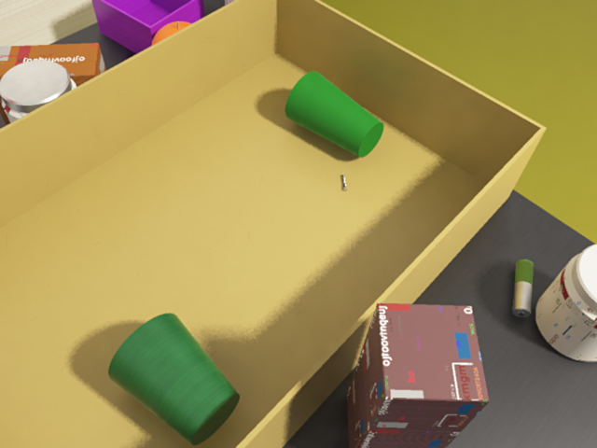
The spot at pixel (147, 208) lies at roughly 672 millimetres from the camera.
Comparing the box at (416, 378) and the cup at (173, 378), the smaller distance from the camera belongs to the box.
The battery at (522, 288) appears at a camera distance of 615 millimetres.
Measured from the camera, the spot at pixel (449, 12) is 2086 millimetres away.
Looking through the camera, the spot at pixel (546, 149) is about 1695 millimetres away.
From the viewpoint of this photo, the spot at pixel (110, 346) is 569 millimetres away.
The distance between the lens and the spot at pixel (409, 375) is 374 millimetres.
